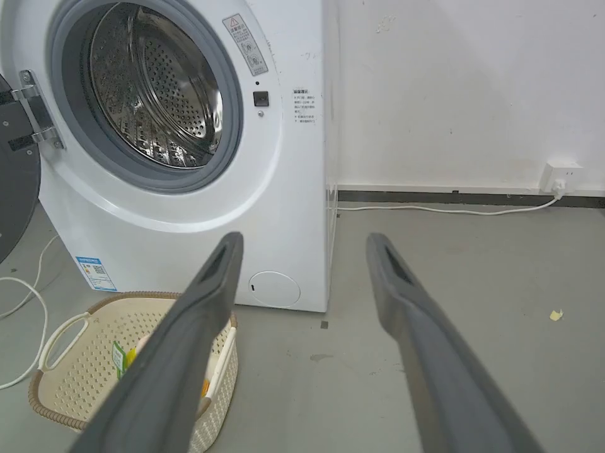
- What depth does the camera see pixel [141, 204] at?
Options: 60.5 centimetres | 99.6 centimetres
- 60.5 centimetres
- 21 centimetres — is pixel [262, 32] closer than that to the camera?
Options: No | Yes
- No
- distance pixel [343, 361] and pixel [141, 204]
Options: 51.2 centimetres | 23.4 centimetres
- 51.2 centimetres
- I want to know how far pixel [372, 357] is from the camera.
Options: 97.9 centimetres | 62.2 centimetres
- 62.2 centimetres
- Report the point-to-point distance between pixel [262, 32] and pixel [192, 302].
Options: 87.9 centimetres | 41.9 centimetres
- 41.9 centimetres
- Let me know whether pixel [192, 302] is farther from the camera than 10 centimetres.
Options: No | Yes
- No
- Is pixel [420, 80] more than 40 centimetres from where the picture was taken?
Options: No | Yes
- Yes
